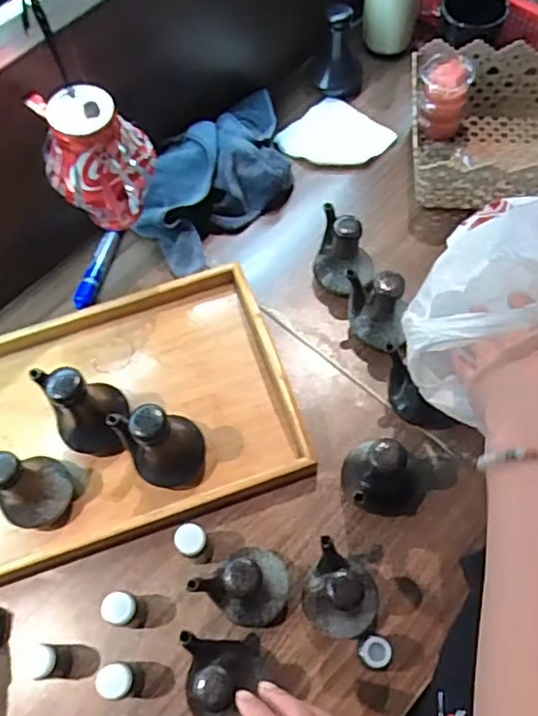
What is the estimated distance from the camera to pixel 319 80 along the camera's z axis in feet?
2.65

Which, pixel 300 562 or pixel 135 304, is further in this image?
pixel 135 304

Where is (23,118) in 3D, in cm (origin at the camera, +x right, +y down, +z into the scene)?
(-22.8, -22.3, 57.9)

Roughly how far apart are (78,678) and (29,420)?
0.25 metres

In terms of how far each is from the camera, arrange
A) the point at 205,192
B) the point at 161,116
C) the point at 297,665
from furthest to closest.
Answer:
the point at 161,116 → the point at 205,192 → the point at 297,665

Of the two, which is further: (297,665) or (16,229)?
(16,229)

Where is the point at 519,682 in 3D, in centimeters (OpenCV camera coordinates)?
(13.2, 17.1, 32.3)

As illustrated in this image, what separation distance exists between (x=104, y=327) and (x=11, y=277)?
0.12 metres

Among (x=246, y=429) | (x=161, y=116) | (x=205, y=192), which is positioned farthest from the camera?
(x=161, y=116)

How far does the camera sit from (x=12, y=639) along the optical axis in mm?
556

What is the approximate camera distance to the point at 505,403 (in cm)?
37.5

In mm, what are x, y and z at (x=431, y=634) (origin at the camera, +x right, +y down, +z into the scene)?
(144, 245, 543)

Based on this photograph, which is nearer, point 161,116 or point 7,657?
point 7,657

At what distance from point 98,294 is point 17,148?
17.5cm

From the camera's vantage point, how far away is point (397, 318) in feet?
2.08

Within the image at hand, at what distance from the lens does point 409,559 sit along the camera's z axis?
1.881 ft

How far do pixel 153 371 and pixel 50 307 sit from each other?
0.485ft

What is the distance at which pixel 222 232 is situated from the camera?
733 millimetres

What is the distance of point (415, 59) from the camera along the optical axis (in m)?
0.73

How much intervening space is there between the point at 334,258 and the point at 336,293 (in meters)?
0.04

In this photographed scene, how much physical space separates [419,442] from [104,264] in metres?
0.40

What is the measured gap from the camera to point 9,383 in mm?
652

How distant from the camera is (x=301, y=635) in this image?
54.9 centimetres
